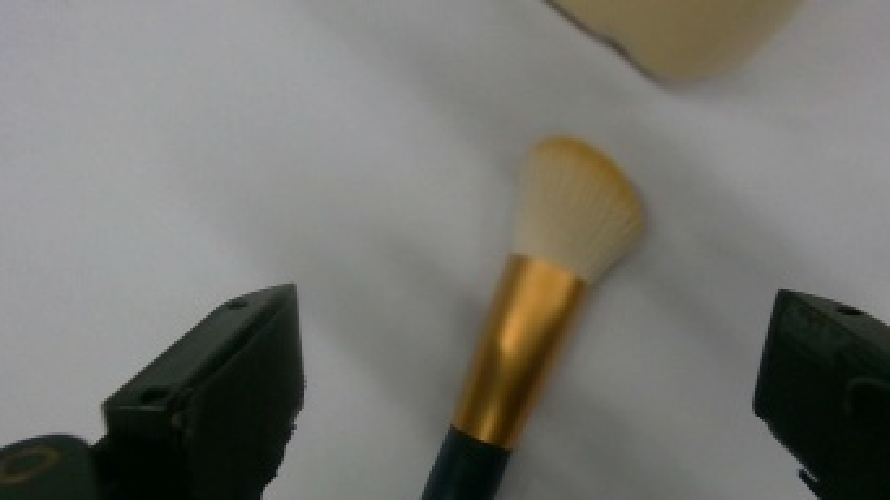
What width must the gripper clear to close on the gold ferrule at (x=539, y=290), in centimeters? My estimate is 1.8cm.
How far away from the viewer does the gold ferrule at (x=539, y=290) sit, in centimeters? The depth is 13.9cm.
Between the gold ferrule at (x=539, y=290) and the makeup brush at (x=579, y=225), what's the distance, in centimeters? Roughly 1.8cm.
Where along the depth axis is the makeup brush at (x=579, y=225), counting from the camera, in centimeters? Close to 13.5cm.
